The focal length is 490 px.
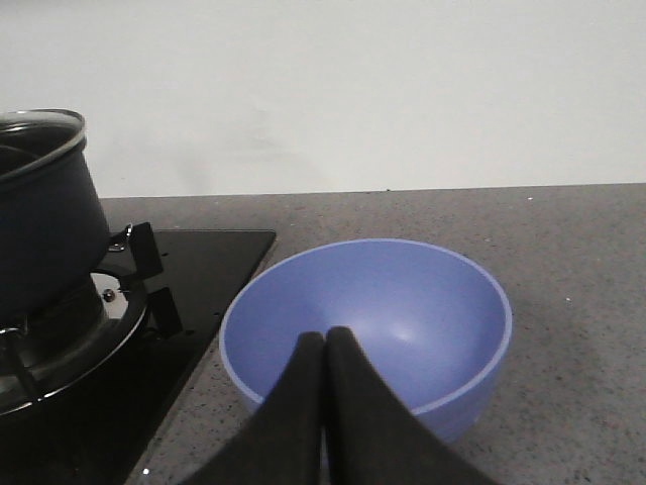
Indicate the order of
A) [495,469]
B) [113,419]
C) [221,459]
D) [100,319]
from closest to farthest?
[221,459] → [495,469] → [113,419] → [100,319]

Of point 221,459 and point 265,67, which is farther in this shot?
point 265,67

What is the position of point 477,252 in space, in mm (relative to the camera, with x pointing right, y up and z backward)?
(132, -17, -432)

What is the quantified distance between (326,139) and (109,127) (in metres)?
0.27

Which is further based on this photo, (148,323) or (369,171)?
(369,171)

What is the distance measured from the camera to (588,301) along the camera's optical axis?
35.6cm

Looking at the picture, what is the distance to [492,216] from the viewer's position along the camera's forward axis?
1.586 ft

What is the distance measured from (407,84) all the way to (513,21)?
0.11m

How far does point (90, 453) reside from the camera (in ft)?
0.94

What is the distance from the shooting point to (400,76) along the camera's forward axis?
510 millimetres

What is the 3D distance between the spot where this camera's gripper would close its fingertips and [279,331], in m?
0.20

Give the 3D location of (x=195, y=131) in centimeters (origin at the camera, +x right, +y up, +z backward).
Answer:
(-15.5, 11.7, -58.2)

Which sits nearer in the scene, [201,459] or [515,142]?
[201,459]

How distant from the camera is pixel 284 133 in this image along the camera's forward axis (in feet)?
1.85

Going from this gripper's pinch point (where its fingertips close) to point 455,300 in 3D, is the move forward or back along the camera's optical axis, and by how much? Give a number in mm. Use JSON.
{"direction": "forward", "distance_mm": 174}

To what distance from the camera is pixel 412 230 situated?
47.6 cm

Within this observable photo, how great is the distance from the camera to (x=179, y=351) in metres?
0.36

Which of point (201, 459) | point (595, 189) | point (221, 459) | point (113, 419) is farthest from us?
point (595, 189)

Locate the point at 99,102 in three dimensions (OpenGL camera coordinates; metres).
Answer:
(-0.268, 0.152, -0.586)

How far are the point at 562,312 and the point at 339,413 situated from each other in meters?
0.32

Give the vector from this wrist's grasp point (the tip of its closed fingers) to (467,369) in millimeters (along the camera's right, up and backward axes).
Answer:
(76, -43, -153)

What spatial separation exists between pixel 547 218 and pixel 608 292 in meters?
0.12

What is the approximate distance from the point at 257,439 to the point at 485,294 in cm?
21.8

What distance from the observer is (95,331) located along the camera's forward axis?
37.1cm

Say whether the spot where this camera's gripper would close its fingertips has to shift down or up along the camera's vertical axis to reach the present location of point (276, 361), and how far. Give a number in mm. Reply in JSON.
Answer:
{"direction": "down", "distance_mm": 48}

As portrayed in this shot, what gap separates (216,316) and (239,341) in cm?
11.4

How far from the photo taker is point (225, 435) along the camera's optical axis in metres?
0.29
